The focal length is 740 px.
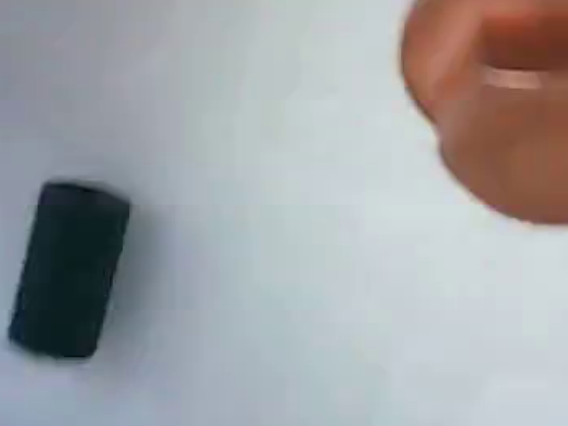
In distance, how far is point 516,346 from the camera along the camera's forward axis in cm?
31.5

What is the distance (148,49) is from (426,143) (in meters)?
0.119

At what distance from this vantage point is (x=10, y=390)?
0.990 feet

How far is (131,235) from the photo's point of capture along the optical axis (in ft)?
0.987

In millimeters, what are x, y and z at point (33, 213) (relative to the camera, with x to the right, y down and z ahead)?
(-95, 0, 297)

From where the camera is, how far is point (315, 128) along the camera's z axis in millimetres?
303

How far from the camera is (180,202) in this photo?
301 mm

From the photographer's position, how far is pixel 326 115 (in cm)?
30.3

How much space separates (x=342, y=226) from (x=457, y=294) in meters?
0.056

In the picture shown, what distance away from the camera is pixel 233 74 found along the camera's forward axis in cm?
29.9

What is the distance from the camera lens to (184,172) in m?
0.301

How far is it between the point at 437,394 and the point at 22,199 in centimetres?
18.4

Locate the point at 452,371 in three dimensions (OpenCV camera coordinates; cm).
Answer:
(7.0, 6.6, 31.4)

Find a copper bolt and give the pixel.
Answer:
(563,81)
